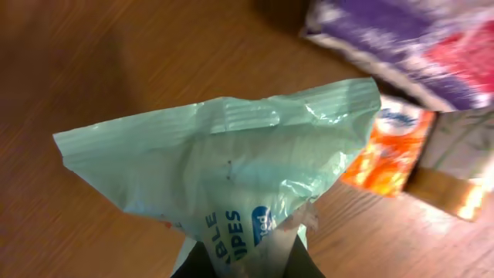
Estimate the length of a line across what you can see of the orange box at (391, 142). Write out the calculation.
Actual size ≈ 7.4 cm
Edges: (368, 189), (411, 104)
Apparent size = √((411 - 368)² + (189 - 104)²) = 95 px
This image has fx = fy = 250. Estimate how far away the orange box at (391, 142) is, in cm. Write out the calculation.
Distance from the camera = focal length · actual size / apparent size = 250 · 7.4 / 95 = 19.5 cm
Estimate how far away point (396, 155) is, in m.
0.197
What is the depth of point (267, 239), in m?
0.068
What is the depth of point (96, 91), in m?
0.206
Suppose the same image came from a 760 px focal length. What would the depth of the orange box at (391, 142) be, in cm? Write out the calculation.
Distance from the camera = focal length · actual size / apparent size = 760 · 7.4 / 95 = 59.2 cm
